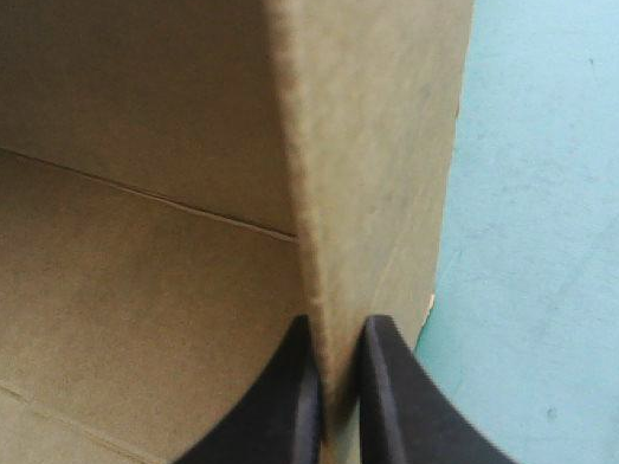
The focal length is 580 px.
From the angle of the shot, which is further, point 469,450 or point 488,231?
point 488,231

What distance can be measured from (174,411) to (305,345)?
13.4 centimetres

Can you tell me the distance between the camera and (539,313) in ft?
0.73

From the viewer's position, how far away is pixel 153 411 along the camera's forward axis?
0.728ft

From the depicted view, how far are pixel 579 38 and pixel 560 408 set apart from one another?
18.5cm

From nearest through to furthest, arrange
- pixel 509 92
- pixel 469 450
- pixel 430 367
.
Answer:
pixel 469 450 < pixel 430 367 < pixel 509 92

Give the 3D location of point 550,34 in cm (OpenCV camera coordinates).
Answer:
(12.3, -10.1, 29.1)

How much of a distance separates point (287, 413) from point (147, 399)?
15.7cm

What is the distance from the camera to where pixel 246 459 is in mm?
72

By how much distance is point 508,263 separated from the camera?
23.5 cm

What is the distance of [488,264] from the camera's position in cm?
23.7

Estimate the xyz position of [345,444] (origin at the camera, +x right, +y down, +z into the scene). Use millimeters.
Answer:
(7, 41, 115)

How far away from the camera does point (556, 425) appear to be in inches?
8.06

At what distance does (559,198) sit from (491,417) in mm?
97

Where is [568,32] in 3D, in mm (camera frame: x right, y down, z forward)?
(132, -102, 290)

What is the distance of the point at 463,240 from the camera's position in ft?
0.80

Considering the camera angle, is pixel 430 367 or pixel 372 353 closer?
pixel 372 353

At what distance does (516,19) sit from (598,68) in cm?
5.0

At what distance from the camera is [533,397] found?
8.28 inches

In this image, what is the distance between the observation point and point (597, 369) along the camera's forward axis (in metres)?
0.21

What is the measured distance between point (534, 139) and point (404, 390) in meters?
0.20

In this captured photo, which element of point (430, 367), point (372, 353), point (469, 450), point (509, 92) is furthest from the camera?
point (509, 92)
